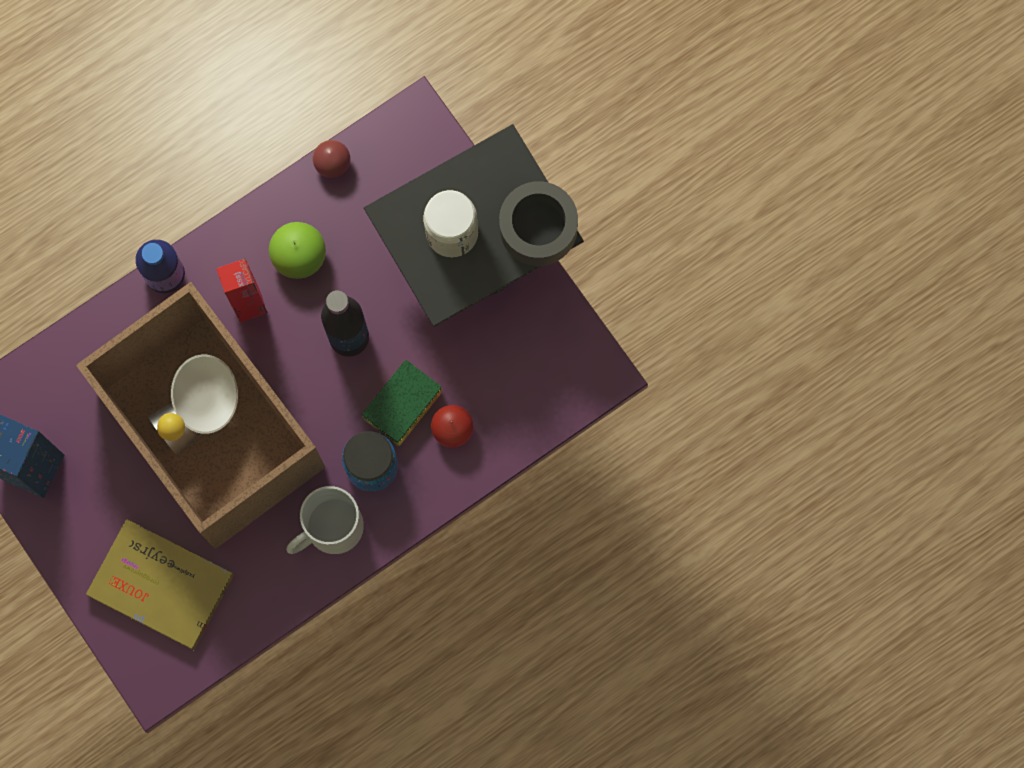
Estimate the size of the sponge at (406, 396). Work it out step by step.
Physical span ≈ 10.7 cm
Endpoints: (379, 431), (424, 374)
Span in the image = √((424 − 379)² + (431 − 374)²) = 73 px
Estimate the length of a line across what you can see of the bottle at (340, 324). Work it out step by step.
Physical span ≈ 5.7 cm
Endpoints: (325, 329), (363, 317)
Span in the image = √((363 − 325)² + (329 − 317)²) = 40 px
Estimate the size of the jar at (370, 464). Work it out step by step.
Physical span ≈ 8.6 cm
Endpoints: (360, 433), (379, 489)
Span in the image = √((379 − 360)² + (489 − 433)²) = 59 px
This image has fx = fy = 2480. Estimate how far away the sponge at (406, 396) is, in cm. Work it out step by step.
Distance from the camera = focal length × physical span ÷ span in the image = 2480 × 10.7 ÷ 73 = 363.5 cm
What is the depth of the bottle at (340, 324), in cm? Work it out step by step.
Distance from the camera = focal length × physical span ÷ span in the image = 2480 × 5.7 ÷ 40 = 353.4 cm
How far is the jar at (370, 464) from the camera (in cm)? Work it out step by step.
Distance from the camera = focal length × physical span ÷ span in the image = 2480 × 8.6 ÷ 59 = 361.5 cm
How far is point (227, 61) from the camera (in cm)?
452.6
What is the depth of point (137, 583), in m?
3.59
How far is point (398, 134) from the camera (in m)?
3.75
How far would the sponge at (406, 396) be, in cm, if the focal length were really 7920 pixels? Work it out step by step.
Distance from the camera = focal length × physical span ÷ span in the image = 7920 × 10.7 ÷ 73 = 1160.9 cm
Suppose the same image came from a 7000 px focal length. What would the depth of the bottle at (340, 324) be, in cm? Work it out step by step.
Distance from the camera = focal length × physical span ÷ span in the image = 7000 × 5.7 ÷ 40 = 997.5 cm
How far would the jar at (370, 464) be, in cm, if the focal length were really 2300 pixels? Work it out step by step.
Distance from the camera = focal length × physical span ÷ span in the image = 2300 × 8.6 ÷ 59 = 335.3 cm
